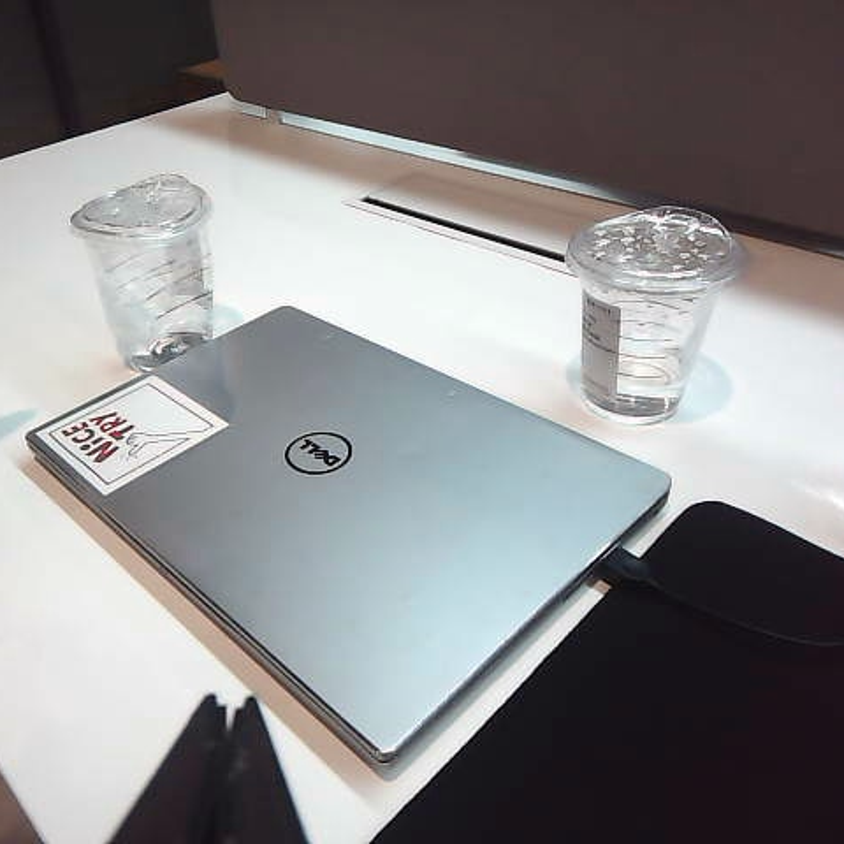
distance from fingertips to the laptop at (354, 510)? 339 mm
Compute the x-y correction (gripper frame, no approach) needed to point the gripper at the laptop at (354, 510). right: 28 mm and down: 187 mm
